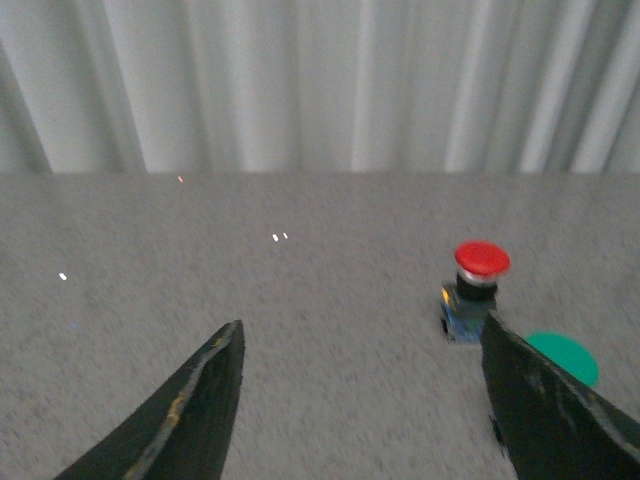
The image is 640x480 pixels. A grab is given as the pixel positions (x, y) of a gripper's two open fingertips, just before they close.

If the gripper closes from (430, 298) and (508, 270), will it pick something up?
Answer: Yes

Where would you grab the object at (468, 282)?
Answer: [[431, 285], [517, 286]]

